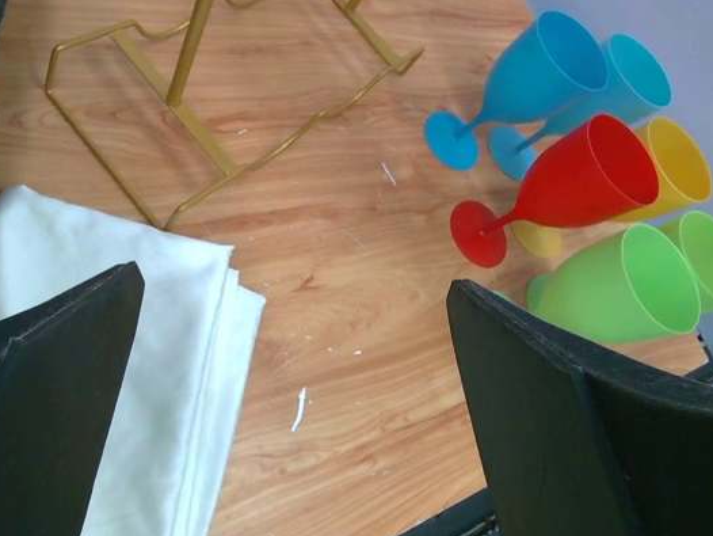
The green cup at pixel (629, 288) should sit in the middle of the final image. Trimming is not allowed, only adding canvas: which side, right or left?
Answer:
Right.
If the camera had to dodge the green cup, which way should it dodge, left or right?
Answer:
Left.
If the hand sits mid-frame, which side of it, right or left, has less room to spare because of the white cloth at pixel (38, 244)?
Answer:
Left.
